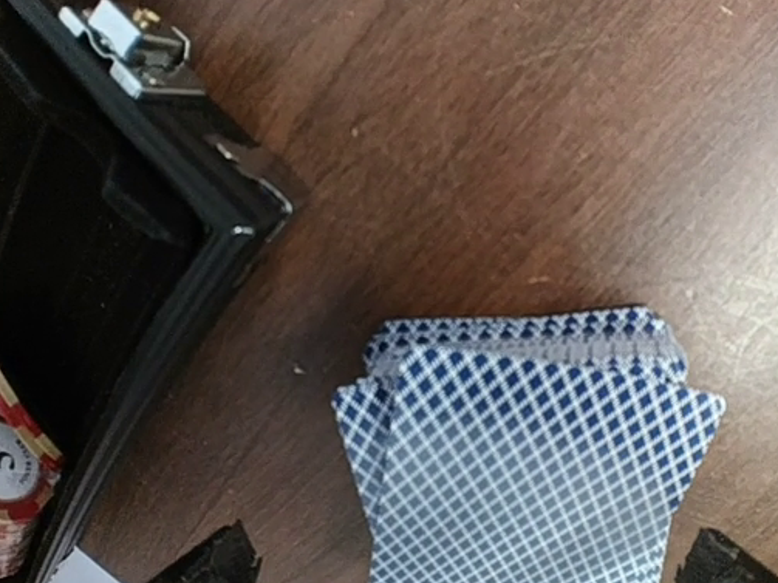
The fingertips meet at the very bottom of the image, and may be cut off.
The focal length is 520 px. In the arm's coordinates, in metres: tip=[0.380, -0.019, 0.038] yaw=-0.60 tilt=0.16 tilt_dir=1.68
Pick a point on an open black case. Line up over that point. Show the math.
Open black case: pixel (124, 266)
Where the gripper would land: (473, 533)
Gap right in the picture ≈ -0.085 m
Gap up in the picture ≈ 0.053 m
Picture right, in the arm's axes = (cos(yaw), sin(yaw)) = (cos(-0.60), sin(-0.60)) = (0.825, -0.565)
Picture up, in the arm's axes = (-sin(yaw), cos(yaw)) = (0.565, 0.825)
Move = gap right × picture right + gap up × picture up = -0.085 × (0.825, -0.565) + 0.053 × (0.565, 0.825) = (-0.040, 0.092) m
New position = tip + move = (0.380, -0.019) + (-0.040, 0.092) = (0.340, 0.073) m
Distance to move = √((-0.040)² + 0.092²) = 0.100 m
Already lined up (within 0.02 m)? 0.100 ≥ 0.02, so no
